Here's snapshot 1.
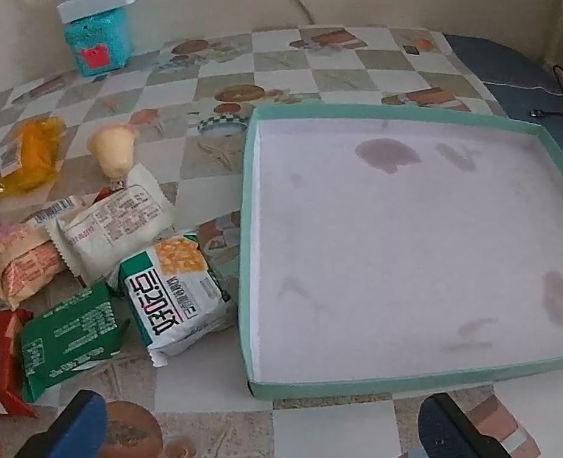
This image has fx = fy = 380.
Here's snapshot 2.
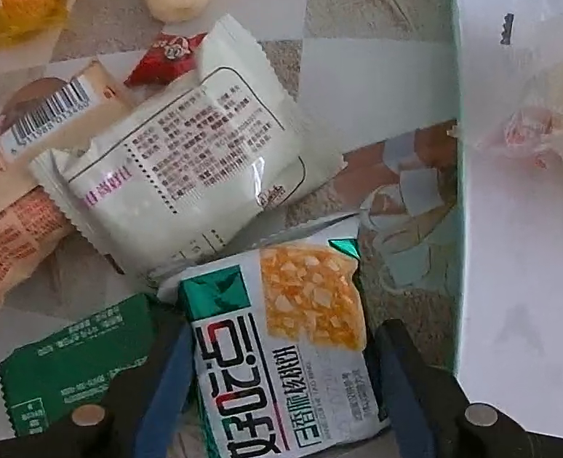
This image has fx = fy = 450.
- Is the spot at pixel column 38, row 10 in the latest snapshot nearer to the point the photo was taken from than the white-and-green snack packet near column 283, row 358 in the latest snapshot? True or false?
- false
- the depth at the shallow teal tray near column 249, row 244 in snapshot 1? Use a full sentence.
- Relative to the camera, the shallow teal tray near column 249, row 244 in snapshot 1 sits at a depth of 0.216 meters.
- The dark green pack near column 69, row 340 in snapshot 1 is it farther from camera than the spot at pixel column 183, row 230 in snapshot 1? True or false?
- false
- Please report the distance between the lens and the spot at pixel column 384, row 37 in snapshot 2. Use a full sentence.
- The camera is separated from the spot at pixel column 384, row 37 in snapshot 2 by 0.166 meters.
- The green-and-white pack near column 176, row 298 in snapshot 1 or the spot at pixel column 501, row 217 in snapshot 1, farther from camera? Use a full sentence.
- Checking the green-and-white pack near column 176, row 298 in snapshot 1 against the spot at pixel column 501, row 217 in snapshot 1, the farther from the camera turns out to be the spot at pixel column 501, row 217 in snapshot 1.
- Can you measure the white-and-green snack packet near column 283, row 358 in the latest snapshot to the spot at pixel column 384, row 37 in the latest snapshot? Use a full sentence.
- In the real scene, the white-and-green snack packet near column 283, row 358 in the latest snapshot and the spot at pixel column 384, row 37 in the latest snapshot are separated by 0.129 meters, point to point.
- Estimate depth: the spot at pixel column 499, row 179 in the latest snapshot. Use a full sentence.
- The spot at pixel column 499, row 179 in the latest snapshot sits 0.141 meters from the camera.
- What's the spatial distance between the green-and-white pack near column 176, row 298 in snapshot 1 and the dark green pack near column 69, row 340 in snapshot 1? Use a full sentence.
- The estimated distance from the dark green pack near column 69, row 340 in snapshot 1 to the green-and-white pack near column 176, row 298 in snapshot 1 is 0.070 meters.
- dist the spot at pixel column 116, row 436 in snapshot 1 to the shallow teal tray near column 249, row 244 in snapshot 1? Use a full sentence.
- The distance of the spot at pixel column 116, row 436 in snapshot 1 from the shallow teal tray near column 249, row 244 in snapshot 1 is about 0.135 meters.
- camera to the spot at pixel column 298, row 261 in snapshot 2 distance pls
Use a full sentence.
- The camera's distance to the spot at pixel column 298, row 261 in snapshot 2 comes out to 0.118 meters.
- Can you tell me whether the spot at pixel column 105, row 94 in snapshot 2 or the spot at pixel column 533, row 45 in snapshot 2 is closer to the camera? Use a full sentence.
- When the spot at pixel column 105, row 94 in snapshot 2 and the spot at pixel column 533, row 45 in snapshot 2 are compared by distance to the camera, the closer is the spot at pixel column 533, row 45 in snapshot 2.
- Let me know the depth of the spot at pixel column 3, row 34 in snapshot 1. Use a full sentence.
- The estimated depth of the spot at pixel column 3, row 34 in snapshot 1 from the camera is 0.428 meters.
